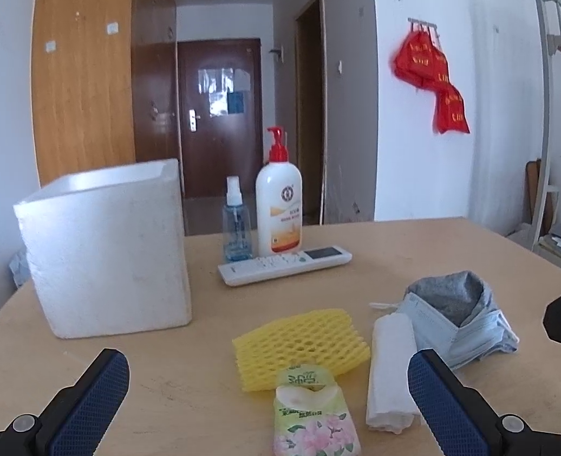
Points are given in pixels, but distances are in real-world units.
(1) Can you estimate how far pixel x=132, y=153 is from pixel x=552, y=231? Roughly is fine. Don't use digits.
Solution: two hundred twenty-seven centimetres
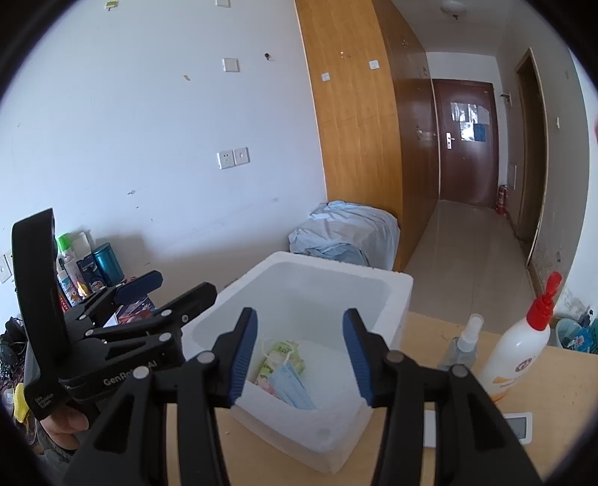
(2) Can you estimate how far pixel x=462, y=127 is from pixel x=400, y=296? Roughly is fine. Don't use digits.
Solution: three hundred eighty-three centimetres
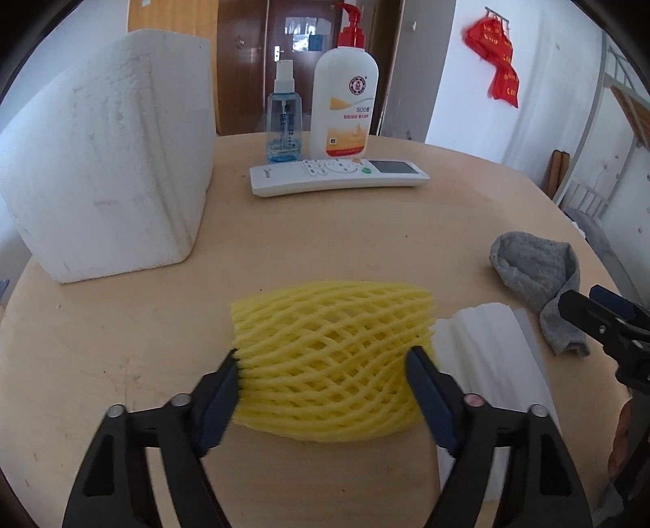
(3) Can you estimate how far pixel x=235, y=388 is from pixel x=334, y=152? Roughly is fine. Don't use digits.
Solution: twenty-five centimetres
